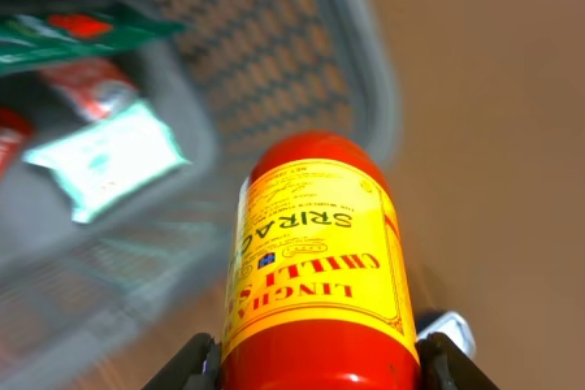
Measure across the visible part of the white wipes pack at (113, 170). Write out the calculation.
Actual size ≈ 7.4 cm
Endpoints: (87, 128), (128, 194)
Size in the image = √((128 − 87)² + (194 − 128)²) = 78 px
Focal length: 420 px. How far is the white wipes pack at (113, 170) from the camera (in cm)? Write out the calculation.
Distance from the camera = focal length × actual size ÷ size in the image = 420 × 7.4 ÷ 78 = 39.8 cm
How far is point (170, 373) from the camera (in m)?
0.073
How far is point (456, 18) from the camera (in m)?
0.558
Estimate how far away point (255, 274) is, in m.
0.098
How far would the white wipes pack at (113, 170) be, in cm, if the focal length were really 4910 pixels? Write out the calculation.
Distance from the camera = focal length × actual size ÷ size in the image = 4910 × 7.4 ÷ 78 = 465.8 cm
